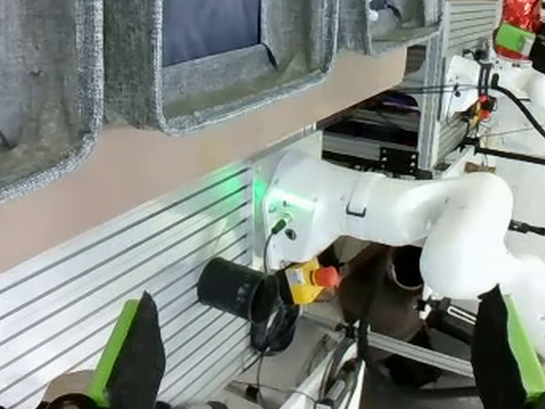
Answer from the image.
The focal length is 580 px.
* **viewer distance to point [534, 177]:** 330 centimetres
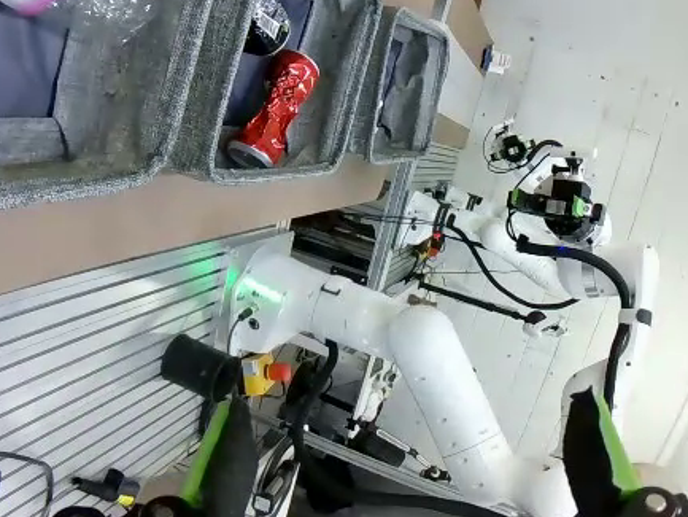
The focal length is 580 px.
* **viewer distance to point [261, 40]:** 49 centimetres
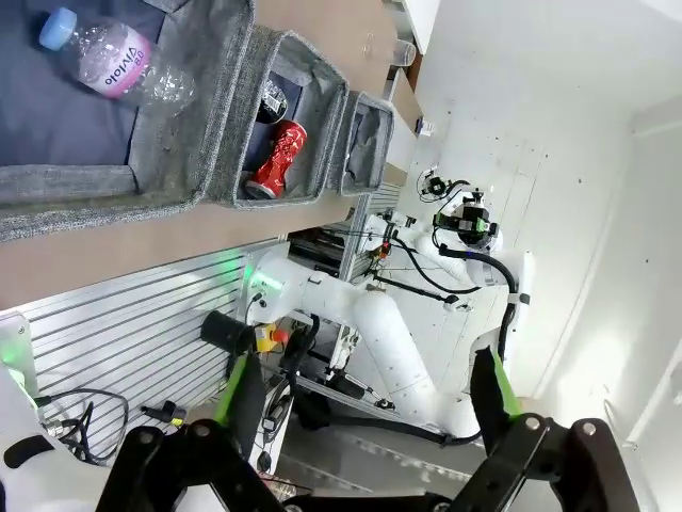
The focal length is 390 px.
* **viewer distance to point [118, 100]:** 29 centimetres
